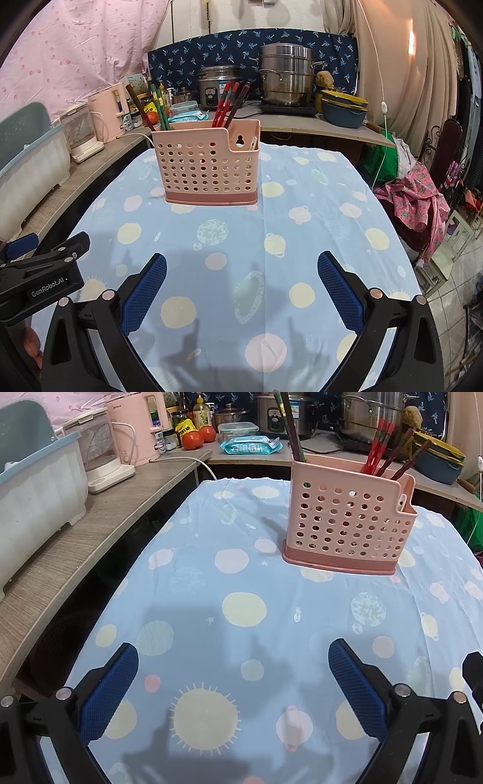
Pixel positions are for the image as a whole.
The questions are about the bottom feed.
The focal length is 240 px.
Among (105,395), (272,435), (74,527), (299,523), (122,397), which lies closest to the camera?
(299,523)

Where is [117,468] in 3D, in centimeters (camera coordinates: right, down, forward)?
(-34.2, -32.7, 52.6)

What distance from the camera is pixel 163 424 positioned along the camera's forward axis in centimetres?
55.9

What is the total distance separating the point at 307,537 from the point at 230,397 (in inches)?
45.24

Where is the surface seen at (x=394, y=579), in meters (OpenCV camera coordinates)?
(0.231, -0.009, 0.305)

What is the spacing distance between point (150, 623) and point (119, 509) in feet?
0.88

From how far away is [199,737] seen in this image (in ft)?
0.61

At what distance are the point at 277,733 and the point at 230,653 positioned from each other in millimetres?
99

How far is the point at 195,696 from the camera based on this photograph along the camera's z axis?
213 millimetres

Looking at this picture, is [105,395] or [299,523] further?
[105,395]

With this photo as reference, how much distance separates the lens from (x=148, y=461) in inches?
24.36

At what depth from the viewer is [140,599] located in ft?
0.98

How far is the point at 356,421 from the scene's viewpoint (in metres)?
0.63

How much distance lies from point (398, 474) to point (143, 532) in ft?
1.63

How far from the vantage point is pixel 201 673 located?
0.755 ft

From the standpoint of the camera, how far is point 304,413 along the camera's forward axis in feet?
2.44

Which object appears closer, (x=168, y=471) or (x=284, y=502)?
(x=284, y=502)

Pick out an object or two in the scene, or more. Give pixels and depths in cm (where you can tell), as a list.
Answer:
- wooden counter [84,547]: 32.0 cm
- pink kettle [138,428]: 53.1 cm
- grey-blue dish rack [0,516]
- blue patterned tablecloth [250,612]: 28.0 cm
- pink perforated utensil holder [348,518]: 26.7 cm
